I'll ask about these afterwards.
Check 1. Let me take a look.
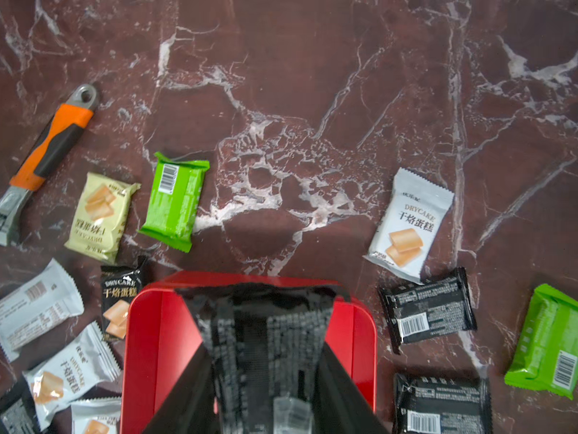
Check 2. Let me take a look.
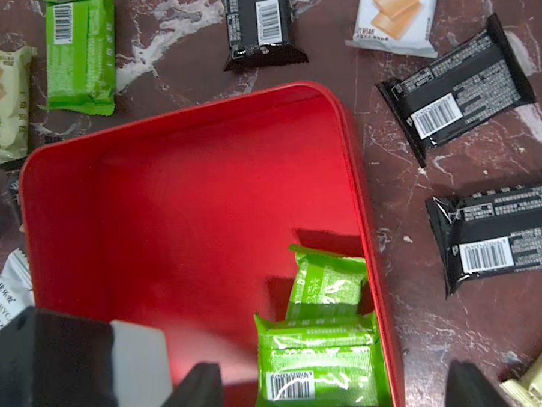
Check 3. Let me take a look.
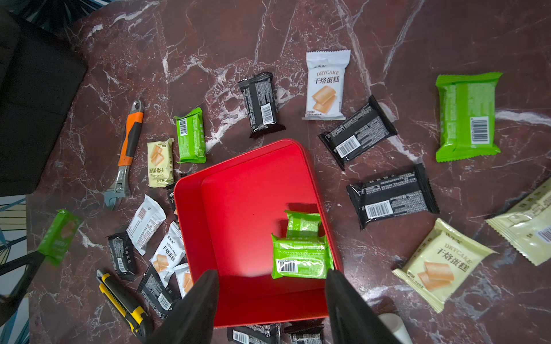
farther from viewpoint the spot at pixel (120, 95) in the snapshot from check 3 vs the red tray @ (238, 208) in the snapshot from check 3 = spot at pixel (120, 95) in the snapshot from check 3
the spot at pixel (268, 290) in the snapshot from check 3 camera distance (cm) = 28
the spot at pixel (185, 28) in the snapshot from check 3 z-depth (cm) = 34
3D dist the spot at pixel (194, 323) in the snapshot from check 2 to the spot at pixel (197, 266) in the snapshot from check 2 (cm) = 3
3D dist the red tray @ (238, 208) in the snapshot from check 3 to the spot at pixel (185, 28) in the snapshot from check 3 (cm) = 30
